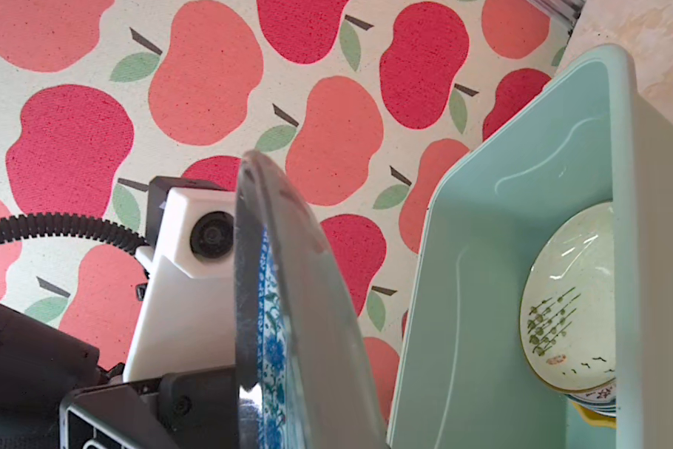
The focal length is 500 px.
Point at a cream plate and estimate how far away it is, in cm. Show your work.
Location: (568, 297)
Opposite edges: (565, 223), (569, 391)
Size in pixels = √((569 − 565)² + (391 − 223)²) = 168 px
Real size ≈ 16.3 cm
Depth = focal length × real size ÷ size in pixels = 500 × 16.3 ÷ 168 = 48.5 cm
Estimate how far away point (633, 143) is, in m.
0.30
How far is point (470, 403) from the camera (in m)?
0.48
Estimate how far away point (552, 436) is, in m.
0.51
